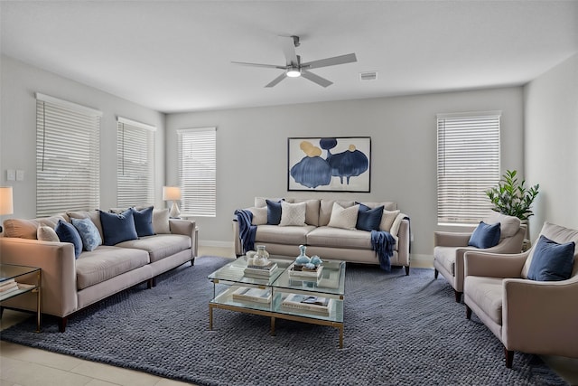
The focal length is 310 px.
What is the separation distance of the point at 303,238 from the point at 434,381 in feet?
9.10

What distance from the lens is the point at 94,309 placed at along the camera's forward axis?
117 inches

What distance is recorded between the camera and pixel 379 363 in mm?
2094

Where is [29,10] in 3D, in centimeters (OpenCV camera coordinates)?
(-218, -153, 258)

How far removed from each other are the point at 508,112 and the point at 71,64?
19.8 ft

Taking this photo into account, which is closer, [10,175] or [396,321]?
[396,321]

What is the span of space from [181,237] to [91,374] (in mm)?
2404

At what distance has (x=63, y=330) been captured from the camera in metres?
2.52

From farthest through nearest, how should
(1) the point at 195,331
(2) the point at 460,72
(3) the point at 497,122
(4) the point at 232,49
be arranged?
(3) the point at 497,122 → (2) the point at 460,72 → (4) the point at 232,49 → (1) the point at 195,331

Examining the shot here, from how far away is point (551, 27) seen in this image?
9.45 ft

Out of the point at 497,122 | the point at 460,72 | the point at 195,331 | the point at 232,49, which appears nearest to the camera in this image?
the point at 195,331

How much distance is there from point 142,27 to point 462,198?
490 cm

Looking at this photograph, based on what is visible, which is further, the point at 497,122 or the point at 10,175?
the point at 497,122

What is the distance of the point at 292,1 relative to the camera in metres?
2.48

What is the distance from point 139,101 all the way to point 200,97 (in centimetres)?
115

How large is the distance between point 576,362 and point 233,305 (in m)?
2.50

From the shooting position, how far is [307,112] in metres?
5.55

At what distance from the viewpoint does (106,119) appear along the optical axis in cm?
482

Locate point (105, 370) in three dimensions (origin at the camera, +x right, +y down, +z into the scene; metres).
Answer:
(-1.22, 1.18, 2.04)

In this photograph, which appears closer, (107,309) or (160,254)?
(107,309)

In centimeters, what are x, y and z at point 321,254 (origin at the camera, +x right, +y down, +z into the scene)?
(47, 89, 446)

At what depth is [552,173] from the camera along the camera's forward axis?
392 centimetres

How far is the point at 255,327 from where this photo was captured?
8.54 feet
